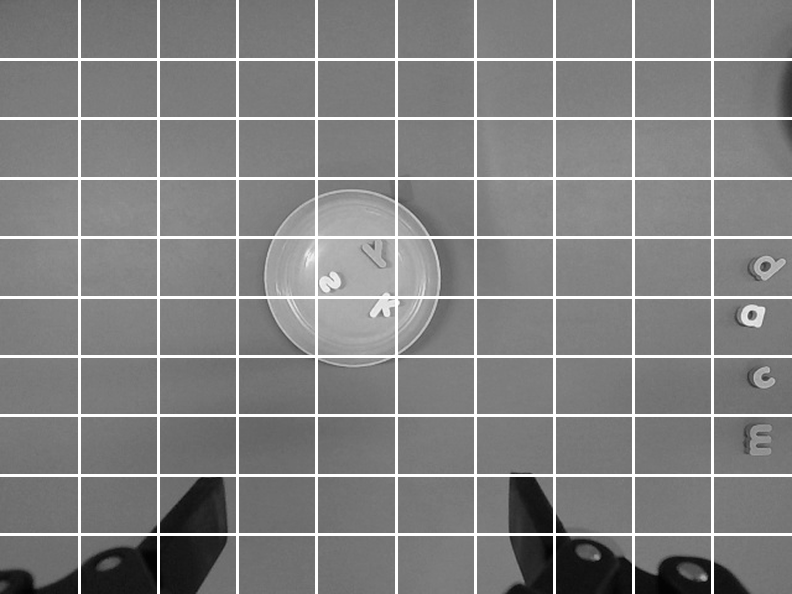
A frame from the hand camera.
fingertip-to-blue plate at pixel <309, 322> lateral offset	left 9 cm
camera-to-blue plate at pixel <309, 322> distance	56 cm
